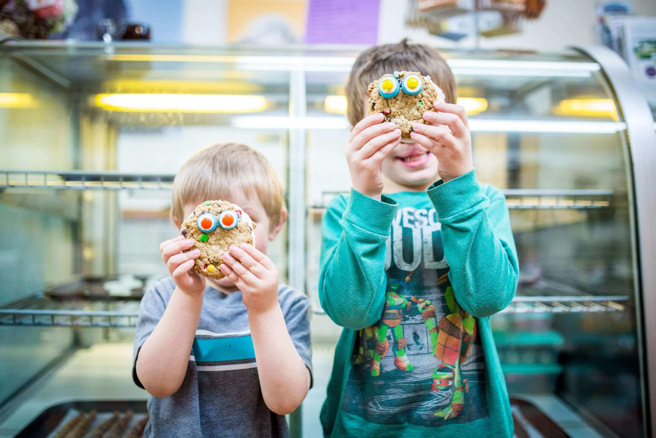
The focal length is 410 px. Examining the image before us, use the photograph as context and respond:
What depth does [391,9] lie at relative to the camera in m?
2.03

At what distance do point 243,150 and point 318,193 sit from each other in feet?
1.61

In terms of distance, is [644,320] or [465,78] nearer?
[644,320]

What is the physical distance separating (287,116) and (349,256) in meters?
0.76

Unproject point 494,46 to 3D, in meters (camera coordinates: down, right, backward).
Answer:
(-0.82, 0.79, -1.94)

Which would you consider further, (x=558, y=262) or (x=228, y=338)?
(x=558, y=262)

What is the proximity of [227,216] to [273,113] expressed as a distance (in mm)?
797

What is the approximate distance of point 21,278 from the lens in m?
1.34

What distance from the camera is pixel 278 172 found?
1429 millimetres

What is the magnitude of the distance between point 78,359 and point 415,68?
153 cm

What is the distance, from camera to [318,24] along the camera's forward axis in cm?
144

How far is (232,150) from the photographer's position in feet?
3.00

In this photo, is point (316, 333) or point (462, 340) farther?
point (316, 333)

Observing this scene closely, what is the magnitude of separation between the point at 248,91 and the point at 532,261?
1.20 metres

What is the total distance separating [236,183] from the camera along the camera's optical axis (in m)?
0.85

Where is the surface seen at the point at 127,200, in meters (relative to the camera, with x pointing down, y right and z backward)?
(-0.07, -0.77, -1.56)

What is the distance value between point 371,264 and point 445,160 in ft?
0.74

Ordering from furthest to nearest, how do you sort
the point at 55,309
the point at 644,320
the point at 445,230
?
the point at 55,309 > the point at 644,320 > the point at 445,230

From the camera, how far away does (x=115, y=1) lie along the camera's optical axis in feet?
6.28

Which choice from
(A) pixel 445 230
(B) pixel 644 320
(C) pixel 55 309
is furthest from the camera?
(C) pixel 55 309

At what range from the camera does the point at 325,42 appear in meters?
1.43

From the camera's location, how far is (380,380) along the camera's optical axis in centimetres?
84

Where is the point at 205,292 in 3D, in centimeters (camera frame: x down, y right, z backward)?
(16, -27, -90)
